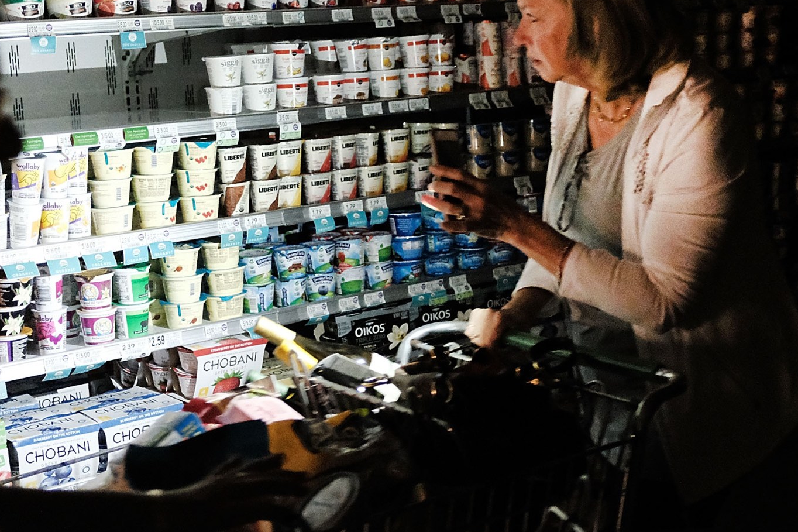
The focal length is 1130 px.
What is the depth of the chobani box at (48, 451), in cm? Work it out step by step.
Edge pixels: (8, 449), (99, 449)
True span ≈ 25.1 cm
Span in the image = 99 − 8 = 91 px
Depth = focal length × true span / span in the image = 1130 × 25.1 / 91 = 311.7 cm
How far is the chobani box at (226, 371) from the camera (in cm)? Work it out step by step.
Edge pixels: (174, 372), (264, 357)
True span ≈ 28.1 cm
Span in the image = √((264 − 174)² + (372 − 357)²) = 91 px
Depth = focal length × true span / span in the image = 1130 × 28.1 / 91 = 348.9 cm
